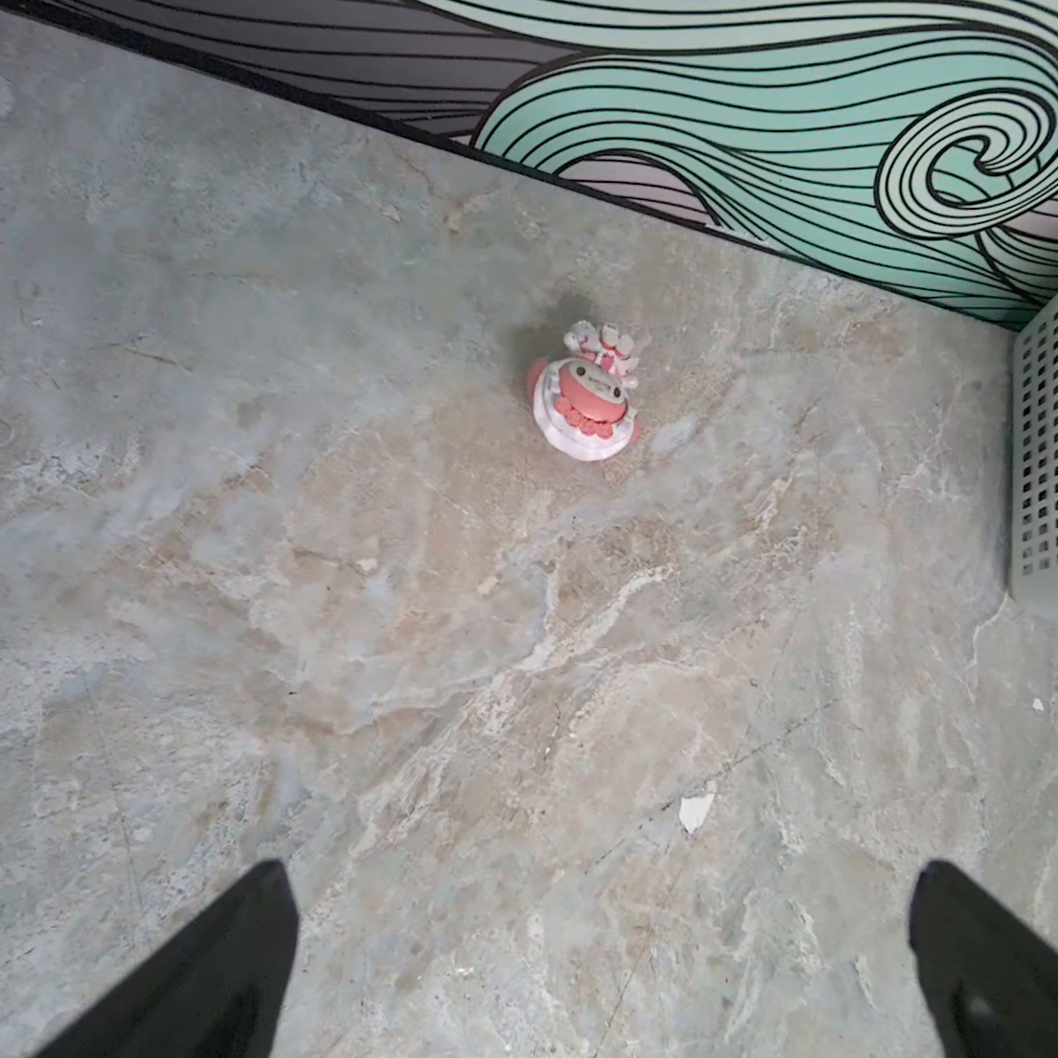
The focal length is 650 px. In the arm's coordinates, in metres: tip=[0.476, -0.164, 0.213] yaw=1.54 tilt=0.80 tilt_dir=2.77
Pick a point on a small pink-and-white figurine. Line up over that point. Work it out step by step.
Small pink-and-white figurine: pixel (580, 387)
Going straight down, the gripper lands at: (441, 774)
Offset right in the picture ~ 0.048 m
Offset up in the picture ~ 0.160 m
Picture right, in the arm's axes = (cos(yaw), sin(yaw)) = (cos(1.54), sin(1.54)) = (0.031, 1.000)
Picture up, in the arm's axes = (-sin(yaw), cos(yaw)) = (-1.000, 0.031)
Move = offset right * picture right + offset up * picture up = 0.048 * (0.031, 1.000) + 0.160 * (-1.000, 0.031) = (-0.159, 0.053) m
New position = tip + move = (0.476, -0.164) + (-0.159, 0.053) = (0.317, -0.111) m
Length of the move = sqrt((-0.159)**2 + 0.053**2) = 0.168 m
Lined up before moving (within 0.02 m)? 0.168 >= 0.02, so no
